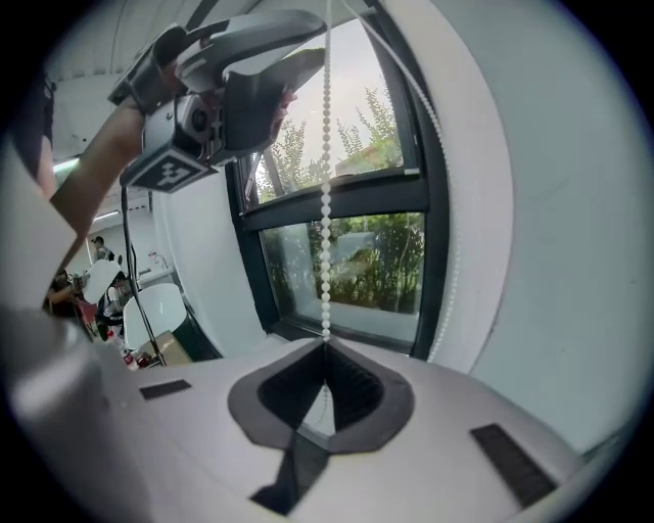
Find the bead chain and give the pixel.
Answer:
(325, 205)

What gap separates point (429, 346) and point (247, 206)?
0.859 m

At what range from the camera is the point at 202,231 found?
52.7 centimetres

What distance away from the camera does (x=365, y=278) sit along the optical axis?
0.650 metres

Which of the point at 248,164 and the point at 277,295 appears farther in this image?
the point at 277,295

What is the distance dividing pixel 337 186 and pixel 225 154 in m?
0.317

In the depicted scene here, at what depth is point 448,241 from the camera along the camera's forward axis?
0.815ft

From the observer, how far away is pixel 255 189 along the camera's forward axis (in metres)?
0.693

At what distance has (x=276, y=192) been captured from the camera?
751mm

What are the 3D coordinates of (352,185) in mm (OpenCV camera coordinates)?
(54, -192, 357)

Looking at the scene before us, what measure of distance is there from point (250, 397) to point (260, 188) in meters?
0.864

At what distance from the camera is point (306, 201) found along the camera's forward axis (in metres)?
0.440

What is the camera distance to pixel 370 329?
2.274 ft

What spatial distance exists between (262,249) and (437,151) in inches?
31.21

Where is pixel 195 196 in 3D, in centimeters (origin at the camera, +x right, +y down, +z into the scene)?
(-54.9, -27.0, 48.2)

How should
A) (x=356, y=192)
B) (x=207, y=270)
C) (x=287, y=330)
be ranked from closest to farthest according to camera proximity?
1. (x=356, y=192)
2. (x=207, y=270)
3. (x=287, y=330)

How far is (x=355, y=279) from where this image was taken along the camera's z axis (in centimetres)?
67.6

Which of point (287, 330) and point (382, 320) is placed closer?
point (382, 320)
